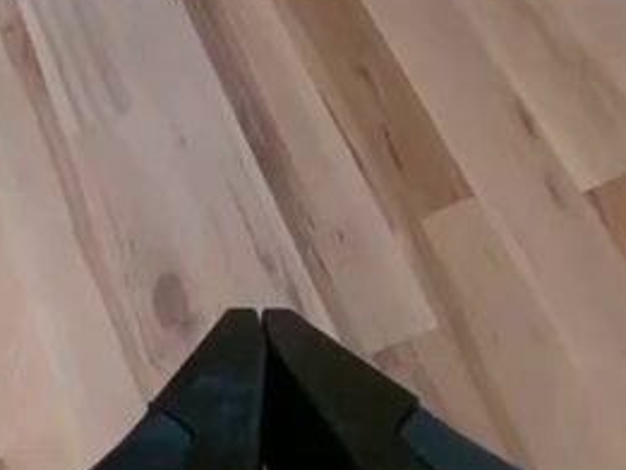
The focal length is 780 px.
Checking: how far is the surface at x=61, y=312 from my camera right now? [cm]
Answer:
approximately 36.8 centimetres
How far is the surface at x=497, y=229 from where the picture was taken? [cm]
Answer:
approximately 38.0 centimetres
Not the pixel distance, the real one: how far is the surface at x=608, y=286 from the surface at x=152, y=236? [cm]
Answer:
approximately 21.1 centimetres
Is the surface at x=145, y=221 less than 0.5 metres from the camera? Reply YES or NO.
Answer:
YES
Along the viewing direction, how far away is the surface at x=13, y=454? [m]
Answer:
approximately 0.346 metres
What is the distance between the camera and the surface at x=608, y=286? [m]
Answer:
approximately 0.370 metres
